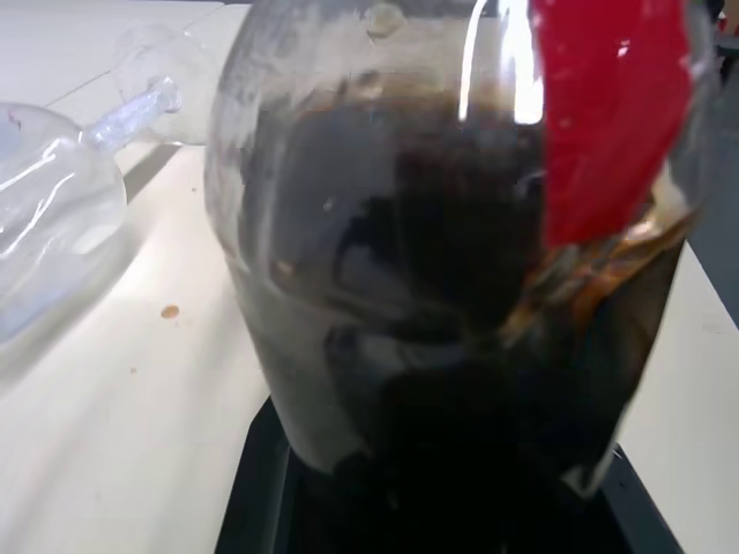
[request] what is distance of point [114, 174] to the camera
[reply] 18.6 centimetres
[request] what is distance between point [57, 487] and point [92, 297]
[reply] 7.8 centimetres
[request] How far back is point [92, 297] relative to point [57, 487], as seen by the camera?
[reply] 5.4 centimetres
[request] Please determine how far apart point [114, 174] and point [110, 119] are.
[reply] 3.3 centimetres
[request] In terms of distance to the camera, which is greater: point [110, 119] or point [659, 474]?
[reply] Point [110, 119]
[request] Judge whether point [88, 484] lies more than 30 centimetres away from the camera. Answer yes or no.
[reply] No
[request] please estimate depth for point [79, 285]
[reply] 18.3 centimetres
